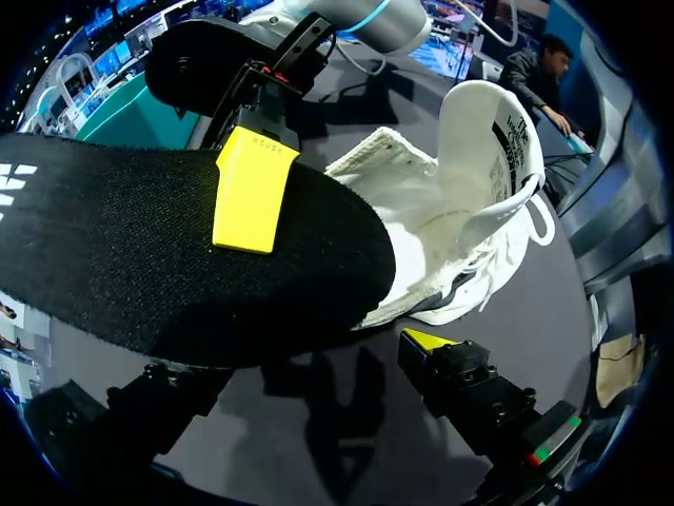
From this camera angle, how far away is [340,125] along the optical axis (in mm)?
290

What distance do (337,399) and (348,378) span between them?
20mm

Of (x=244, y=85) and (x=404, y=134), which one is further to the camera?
(x=404, y=134)

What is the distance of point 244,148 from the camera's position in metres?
0.06

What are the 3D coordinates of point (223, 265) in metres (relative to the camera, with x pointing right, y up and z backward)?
(-0.032, -0.004, -0.062)

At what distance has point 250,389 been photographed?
0.15 m

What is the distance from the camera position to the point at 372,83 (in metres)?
0.36

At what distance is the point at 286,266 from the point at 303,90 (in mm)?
104

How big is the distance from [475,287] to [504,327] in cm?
9.0

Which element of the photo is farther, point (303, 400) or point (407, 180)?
point (303, 400)

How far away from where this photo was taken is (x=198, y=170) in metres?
0.06

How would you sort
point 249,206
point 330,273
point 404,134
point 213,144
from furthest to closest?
1. point 404,134
2. point 213,144
3. point 330,273
4. point 249,206

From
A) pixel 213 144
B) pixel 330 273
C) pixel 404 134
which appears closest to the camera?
pixel 330 273

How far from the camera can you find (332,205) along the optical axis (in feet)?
0.34

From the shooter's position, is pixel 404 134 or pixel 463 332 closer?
pixel 463 332

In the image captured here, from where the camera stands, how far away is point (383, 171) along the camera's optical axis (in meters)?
0.12

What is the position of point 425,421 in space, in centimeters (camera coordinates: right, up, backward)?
(8.4, -14.7, -14.0)

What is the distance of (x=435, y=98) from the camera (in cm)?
35.0

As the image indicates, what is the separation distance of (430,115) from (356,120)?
0.480 ft

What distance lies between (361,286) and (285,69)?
0.12 metres

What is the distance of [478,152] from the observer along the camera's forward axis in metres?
0.09

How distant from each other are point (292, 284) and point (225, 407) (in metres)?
0.16

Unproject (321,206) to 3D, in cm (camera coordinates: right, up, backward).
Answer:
(-0.4, 2.1, -9.9)
